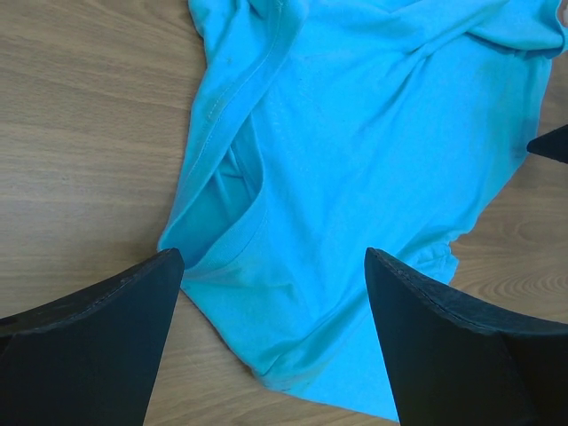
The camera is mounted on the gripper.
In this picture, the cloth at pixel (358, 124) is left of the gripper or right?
Right
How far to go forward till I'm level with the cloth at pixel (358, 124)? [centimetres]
About 17.1 cm
